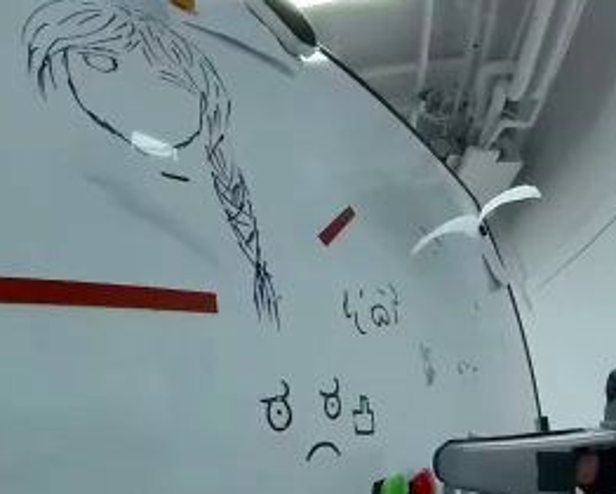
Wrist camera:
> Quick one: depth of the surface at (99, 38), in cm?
21.6
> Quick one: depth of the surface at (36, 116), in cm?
14.5
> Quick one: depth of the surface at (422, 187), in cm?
61.4
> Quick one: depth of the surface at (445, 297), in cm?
45.8
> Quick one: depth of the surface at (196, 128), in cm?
23.4
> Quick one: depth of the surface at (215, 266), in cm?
18.2
